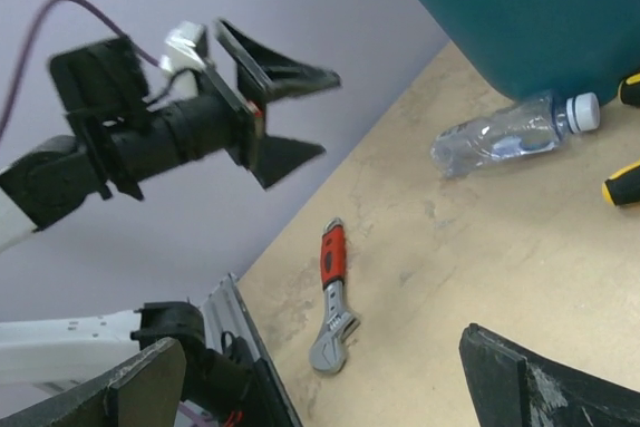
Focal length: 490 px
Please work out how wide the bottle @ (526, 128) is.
Around 0.050 m, I'd say.
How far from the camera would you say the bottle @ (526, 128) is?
The camera is 0.460 m from the bottle @ (526, 128).
